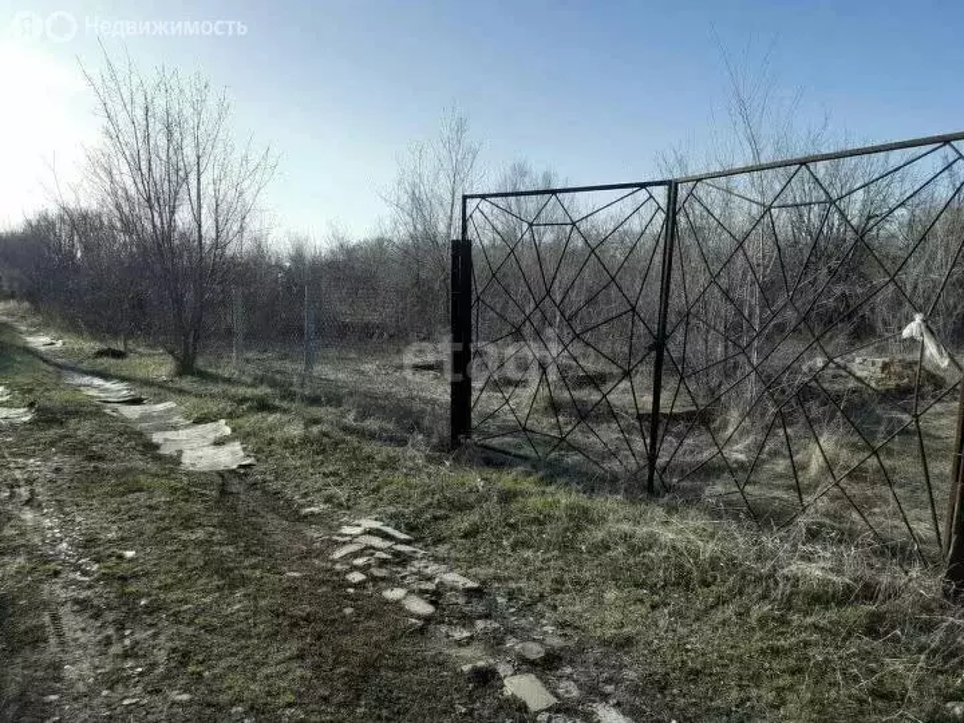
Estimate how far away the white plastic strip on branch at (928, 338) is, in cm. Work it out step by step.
Opposite edges: (906, 324), (951, 361)
True size ≈ 31.5 cm
Size in pixels = sqrt((951 - 906)^2 + (361 - 324)^2) = 58 px
Focal length ≈ 640 px
Distance from the camera = focal length * true size / size in pixels = 640 * 31.5 / 58 = 347.6 cm
